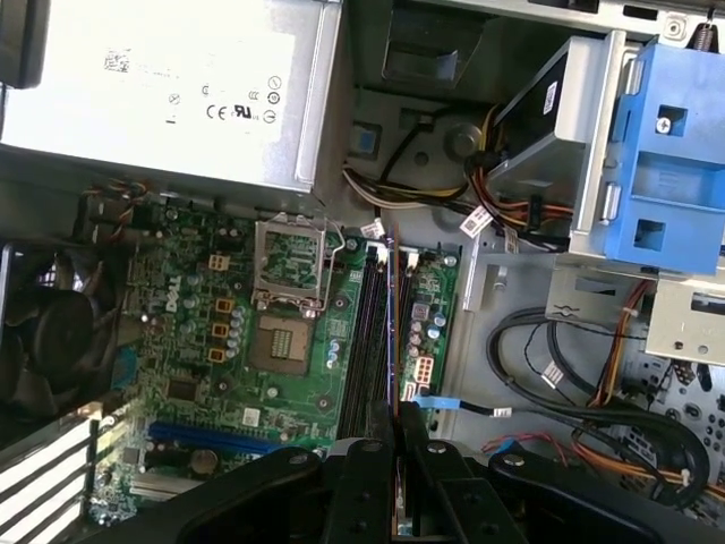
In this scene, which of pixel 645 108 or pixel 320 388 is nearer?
pixel 645 108

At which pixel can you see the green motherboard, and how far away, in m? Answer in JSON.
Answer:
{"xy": [216, 339], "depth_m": 0.327}

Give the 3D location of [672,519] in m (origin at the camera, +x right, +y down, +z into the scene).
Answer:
(0.057, 0.045, 0.082)

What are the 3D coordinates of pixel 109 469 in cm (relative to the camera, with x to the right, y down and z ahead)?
(-19.1, 14.5, 33.4)

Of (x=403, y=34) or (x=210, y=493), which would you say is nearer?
(x=210, y=493)

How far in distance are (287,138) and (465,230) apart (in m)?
0.16

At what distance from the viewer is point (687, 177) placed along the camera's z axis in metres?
0.17

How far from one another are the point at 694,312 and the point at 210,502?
0.19m

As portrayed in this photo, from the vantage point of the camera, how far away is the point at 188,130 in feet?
0.59

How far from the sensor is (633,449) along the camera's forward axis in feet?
1.08

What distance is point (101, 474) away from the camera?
33.4 centimetres

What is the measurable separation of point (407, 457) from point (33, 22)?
21.5cm

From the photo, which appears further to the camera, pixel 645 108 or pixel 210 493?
pixel 645 108

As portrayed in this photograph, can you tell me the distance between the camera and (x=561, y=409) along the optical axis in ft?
1.02

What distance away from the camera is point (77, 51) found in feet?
0.58

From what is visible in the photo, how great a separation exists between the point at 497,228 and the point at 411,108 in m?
0.11

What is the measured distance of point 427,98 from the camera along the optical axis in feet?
1.05

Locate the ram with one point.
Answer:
(391, 339)

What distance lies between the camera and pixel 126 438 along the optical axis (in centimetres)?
33.2
